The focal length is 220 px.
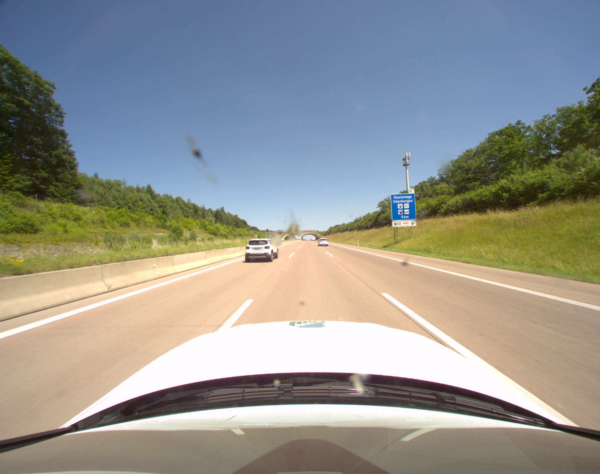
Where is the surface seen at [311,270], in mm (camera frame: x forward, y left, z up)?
(10434, -321, -1603)

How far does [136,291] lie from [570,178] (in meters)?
29.2

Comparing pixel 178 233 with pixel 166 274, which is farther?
pixel 178 233

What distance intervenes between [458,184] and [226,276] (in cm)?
6772

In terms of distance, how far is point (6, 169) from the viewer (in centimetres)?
3961

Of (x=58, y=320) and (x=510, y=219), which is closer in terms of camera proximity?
(x=58, y=320)

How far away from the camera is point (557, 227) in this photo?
530 inches

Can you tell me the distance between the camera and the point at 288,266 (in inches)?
482

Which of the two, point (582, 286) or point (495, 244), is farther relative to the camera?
point (495, 244)

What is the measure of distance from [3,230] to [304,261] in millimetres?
35928

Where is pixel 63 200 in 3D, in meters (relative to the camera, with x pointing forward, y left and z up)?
(48.54, 52.03, 7.47)

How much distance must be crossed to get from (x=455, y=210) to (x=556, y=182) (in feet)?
40.5

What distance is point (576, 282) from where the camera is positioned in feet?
22.8

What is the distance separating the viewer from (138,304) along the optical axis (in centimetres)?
548

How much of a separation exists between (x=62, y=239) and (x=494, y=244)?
1916 inches

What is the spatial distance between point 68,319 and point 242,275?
5404mm

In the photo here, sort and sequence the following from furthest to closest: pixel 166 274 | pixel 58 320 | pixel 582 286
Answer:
pixel 166 274, pixel 582 286, pixel 58 320

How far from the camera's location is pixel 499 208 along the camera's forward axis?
76.7ft

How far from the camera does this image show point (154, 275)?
886 cm

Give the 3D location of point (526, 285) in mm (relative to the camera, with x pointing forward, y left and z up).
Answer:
(6809, -6737, -1474)

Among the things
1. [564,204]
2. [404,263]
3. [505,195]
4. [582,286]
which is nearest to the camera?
[582,286]

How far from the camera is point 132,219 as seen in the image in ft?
174

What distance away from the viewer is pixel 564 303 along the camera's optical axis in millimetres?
4900
